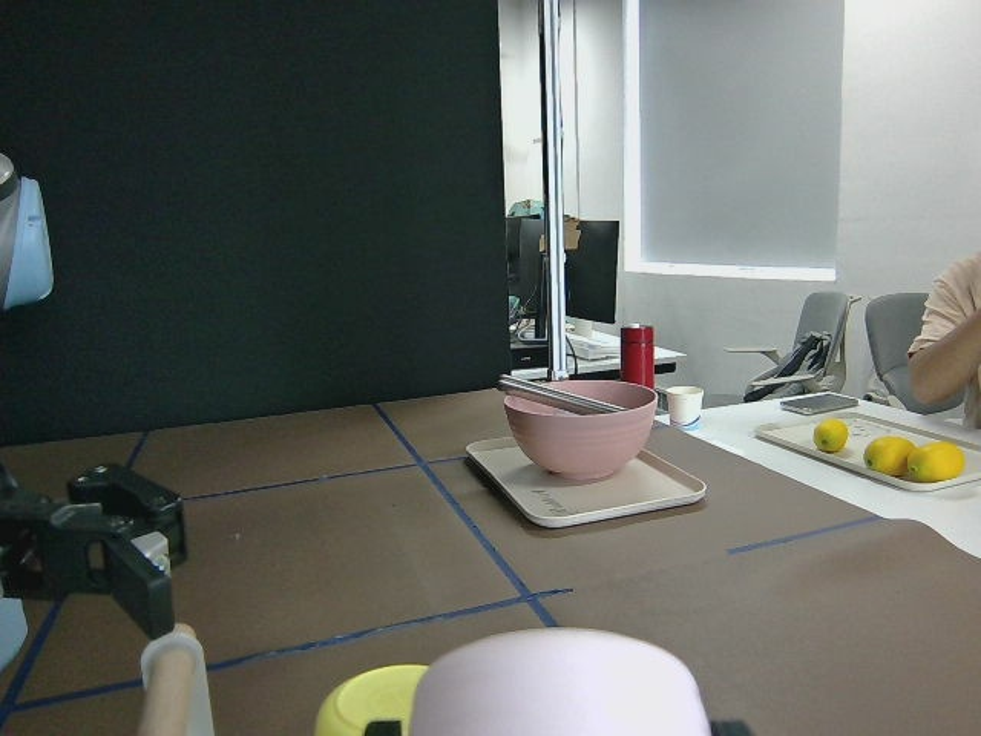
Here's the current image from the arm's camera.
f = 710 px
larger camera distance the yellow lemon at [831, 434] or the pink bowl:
The yellow lemon.
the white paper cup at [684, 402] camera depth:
139 centimeters.
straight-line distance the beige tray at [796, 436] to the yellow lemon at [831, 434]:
11 centimeters.
